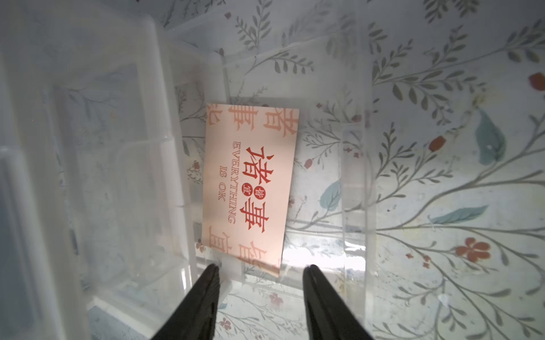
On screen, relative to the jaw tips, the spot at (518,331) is lower.
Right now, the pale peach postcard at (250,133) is 115 mm from the gripper tips.
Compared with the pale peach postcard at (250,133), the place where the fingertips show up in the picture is lower.
